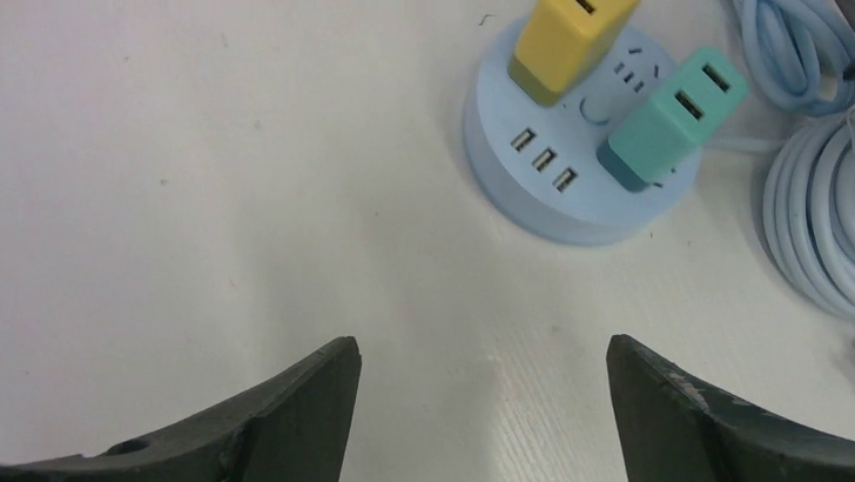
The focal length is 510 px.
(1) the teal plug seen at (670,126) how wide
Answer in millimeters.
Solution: 26 millimeters
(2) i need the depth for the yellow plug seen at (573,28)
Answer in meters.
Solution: 0.184 meters
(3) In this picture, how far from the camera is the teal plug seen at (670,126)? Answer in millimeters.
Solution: 183 millimeters
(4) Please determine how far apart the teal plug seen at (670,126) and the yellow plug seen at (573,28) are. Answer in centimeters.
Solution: 5.0 centimeters
